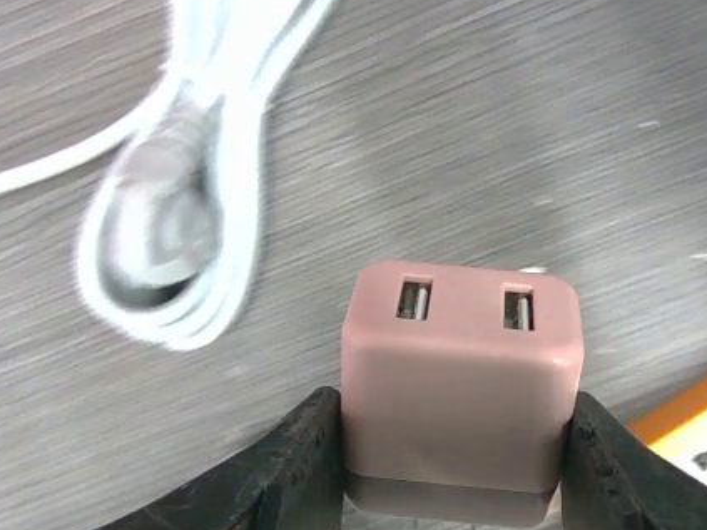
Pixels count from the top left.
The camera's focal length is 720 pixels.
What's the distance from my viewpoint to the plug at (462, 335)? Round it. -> Around 12 centimeters.
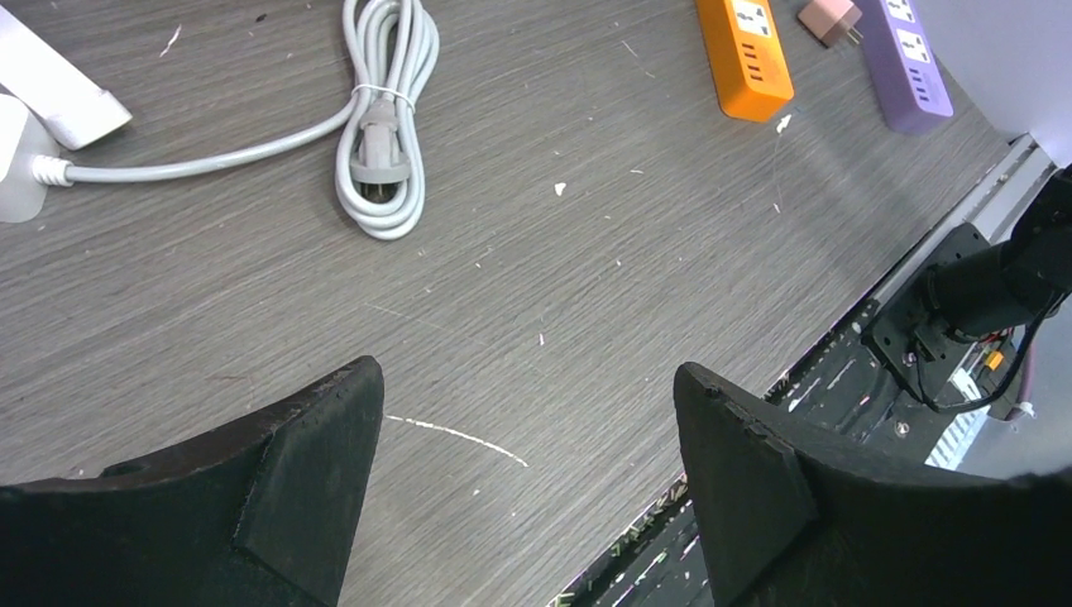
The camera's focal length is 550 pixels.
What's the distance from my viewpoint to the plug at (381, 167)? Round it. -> Around 28 centimeters.
